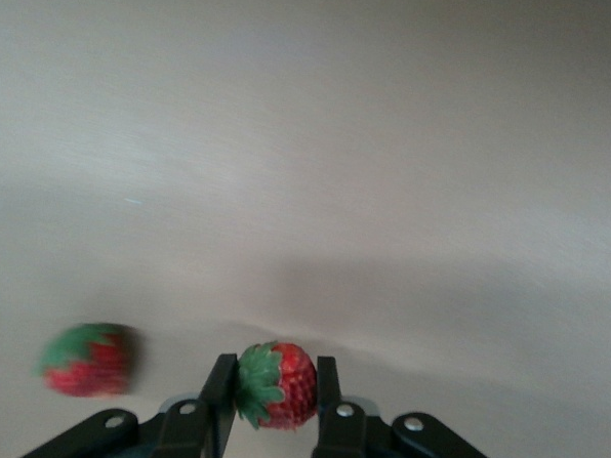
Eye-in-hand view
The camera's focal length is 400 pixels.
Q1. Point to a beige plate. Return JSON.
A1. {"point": null}

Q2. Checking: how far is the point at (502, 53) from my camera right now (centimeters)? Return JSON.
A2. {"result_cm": 17.8}

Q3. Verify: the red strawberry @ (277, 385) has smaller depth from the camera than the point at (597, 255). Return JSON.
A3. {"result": true}

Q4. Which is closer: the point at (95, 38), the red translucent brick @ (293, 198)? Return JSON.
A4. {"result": null}

